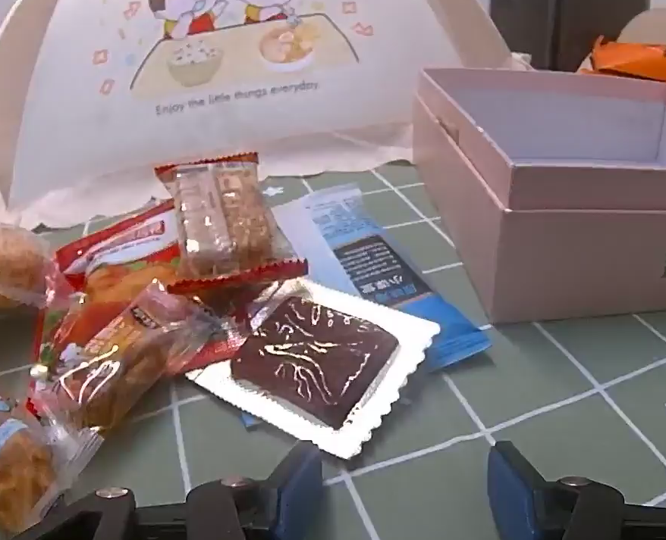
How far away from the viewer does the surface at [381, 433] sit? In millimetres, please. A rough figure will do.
roughly 177 millimeters
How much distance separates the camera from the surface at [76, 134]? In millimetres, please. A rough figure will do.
roughly 372 millimeters
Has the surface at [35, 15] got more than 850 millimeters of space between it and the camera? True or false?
false
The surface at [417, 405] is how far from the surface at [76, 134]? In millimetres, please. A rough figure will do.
roughly 319 millimeters
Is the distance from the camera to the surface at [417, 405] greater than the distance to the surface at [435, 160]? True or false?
false
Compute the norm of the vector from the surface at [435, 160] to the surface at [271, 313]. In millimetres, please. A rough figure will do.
roughly 151 millimeters
